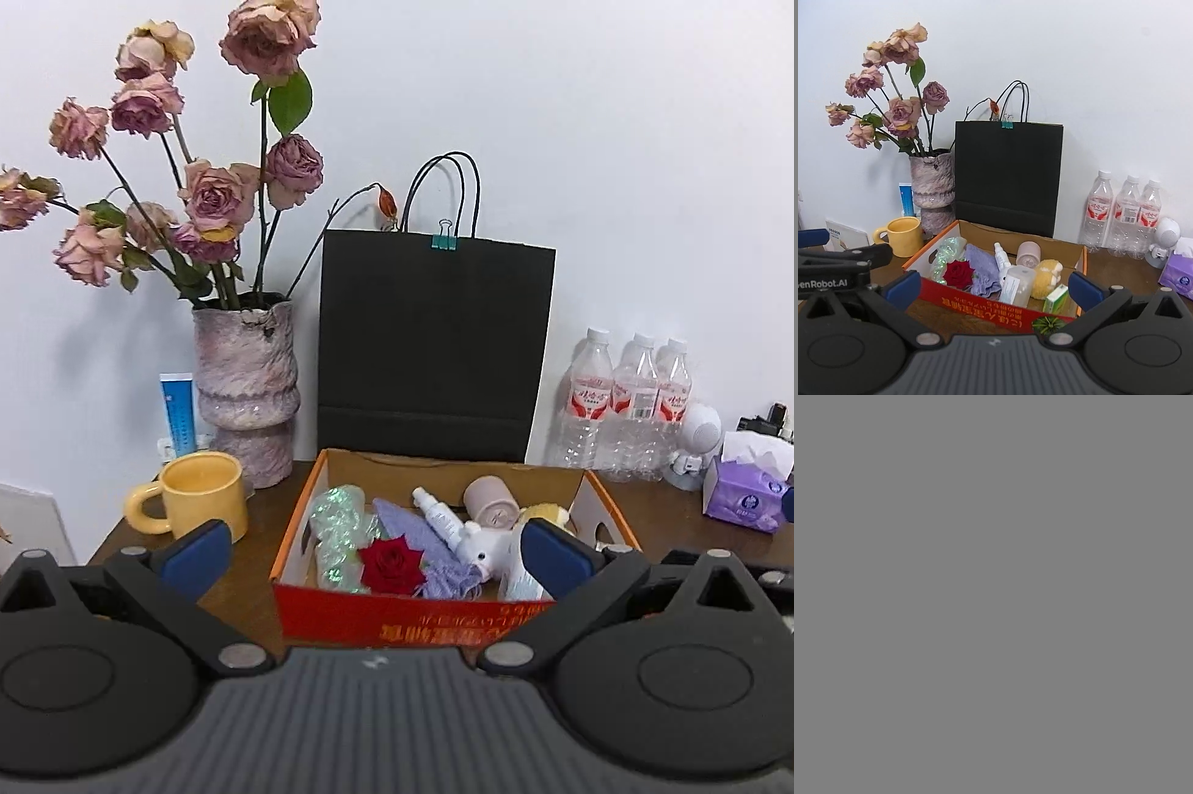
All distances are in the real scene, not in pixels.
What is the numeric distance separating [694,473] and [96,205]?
3.006 feet

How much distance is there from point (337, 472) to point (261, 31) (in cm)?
47.0

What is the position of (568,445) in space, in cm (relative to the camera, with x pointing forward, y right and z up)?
(63.1, 25.1, -6.9)

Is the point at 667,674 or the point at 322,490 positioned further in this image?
the point at 322,490

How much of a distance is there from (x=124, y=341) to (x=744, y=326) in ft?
3.368

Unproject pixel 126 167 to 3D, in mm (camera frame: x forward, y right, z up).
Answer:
(530, -396, 346)

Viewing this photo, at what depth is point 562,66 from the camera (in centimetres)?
48.6

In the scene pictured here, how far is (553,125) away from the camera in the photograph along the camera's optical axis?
52.0 centimetres

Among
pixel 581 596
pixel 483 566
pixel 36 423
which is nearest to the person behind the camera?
pixel 581 596

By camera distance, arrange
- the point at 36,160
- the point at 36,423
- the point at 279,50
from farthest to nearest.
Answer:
1. the point at 36,423
2. the point at 36,160
3. the point at 279,50

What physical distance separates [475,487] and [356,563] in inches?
7.42

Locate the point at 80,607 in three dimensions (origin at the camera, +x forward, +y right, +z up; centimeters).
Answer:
(6.1, -5.7, -3.8)

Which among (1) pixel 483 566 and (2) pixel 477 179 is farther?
(2) pixel 477 179

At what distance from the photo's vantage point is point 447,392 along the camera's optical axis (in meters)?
0.522

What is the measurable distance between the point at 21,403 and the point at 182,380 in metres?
0.453

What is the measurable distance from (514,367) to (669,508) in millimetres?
343

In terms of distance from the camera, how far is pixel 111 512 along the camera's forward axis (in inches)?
29.09

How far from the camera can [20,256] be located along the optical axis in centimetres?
56.5

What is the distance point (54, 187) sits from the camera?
14.24 inches

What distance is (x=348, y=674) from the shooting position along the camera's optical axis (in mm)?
54

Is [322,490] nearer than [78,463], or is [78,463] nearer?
[322,490]

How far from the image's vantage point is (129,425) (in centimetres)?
67.4

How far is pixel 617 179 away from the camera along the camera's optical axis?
0.543 metres
